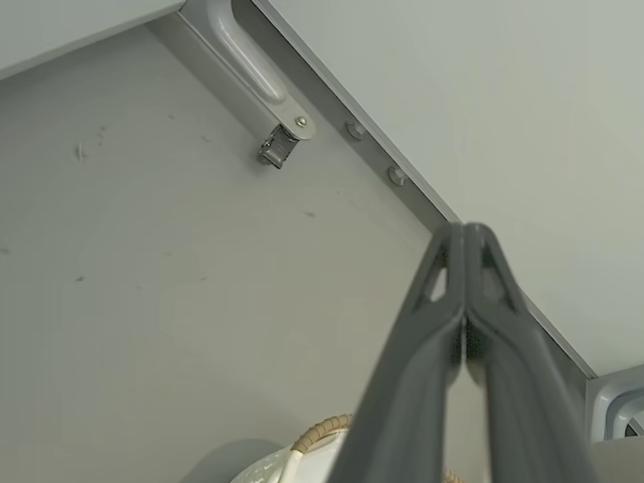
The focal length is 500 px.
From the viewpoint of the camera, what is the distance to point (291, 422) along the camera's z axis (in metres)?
0.53

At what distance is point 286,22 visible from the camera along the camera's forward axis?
2.108ft

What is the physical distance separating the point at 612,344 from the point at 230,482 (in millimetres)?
627

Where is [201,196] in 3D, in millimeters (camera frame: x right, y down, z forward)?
(-122, -48, 565)

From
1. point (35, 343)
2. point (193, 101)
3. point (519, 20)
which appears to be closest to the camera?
point (35, 343)

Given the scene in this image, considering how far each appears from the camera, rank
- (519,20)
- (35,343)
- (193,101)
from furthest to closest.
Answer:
(193,101), (519,20), (35,343)

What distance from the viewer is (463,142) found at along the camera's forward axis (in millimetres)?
641

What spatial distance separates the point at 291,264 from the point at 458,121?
27.9 cm

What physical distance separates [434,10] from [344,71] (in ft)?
0.49

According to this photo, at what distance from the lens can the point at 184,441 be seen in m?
0.47

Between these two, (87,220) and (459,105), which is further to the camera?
(459,105)

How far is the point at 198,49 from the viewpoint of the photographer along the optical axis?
22.70 inches

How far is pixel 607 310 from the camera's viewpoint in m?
0.71

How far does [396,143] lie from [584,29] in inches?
11.39

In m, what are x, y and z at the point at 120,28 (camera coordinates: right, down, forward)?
(-0.181, -0.195, 0.494)

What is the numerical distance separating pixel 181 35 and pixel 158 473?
0.44 meters

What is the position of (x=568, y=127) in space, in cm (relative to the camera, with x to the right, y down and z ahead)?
(30.3, -14.3, 56.2)

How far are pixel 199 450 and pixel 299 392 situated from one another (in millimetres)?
112

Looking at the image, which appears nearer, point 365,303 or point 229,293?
point 229,293

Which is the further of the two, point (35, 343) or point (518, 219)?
point (518, 219)

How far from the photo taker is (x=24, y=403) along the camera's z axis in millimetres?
418

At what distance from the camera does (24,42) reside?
0.40 metres

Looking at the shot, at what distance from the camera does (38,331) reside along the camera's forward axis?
0.44m
